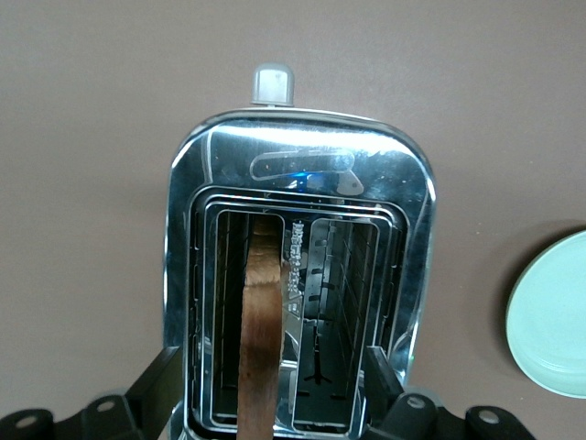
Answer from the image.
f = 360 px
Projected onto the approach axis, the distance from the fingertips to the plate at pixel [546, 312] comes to 22.2 centimeters.
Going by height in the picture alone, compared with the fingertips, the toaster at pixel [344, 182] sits higher.
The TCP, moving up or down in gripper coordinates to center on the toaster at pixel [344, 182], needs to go 8.1 centimeters up.
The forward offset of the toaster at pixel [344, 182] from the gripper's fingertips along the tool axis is 2.8 centimeters.
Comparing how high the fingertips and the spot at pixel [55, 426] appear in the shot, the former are higher.
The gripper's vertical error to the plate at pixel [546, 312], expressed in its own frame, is 5.5 centimeters down.
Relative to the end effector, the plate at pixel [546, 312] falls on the right.
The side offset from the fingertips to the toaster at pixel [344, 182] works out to 3.6 centimeters right.
